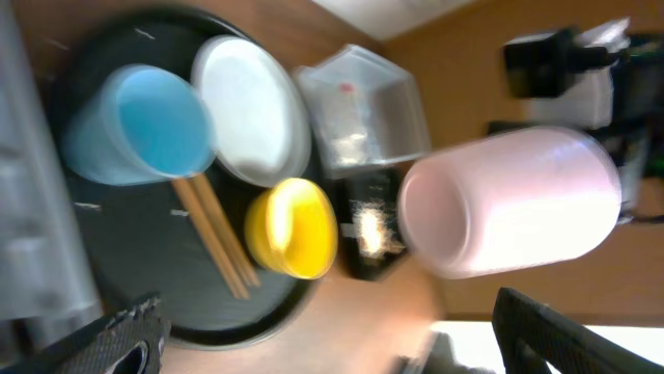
> Test: the small blue cup width greater than 65mm? (yes/no)
Yes
> What's the camera's distance to the yellow bowl?
About 455mm
> checking depth order, the wooden chopstick @ [185, 191] or the small blue cup nearer the camera?
The small blue cup
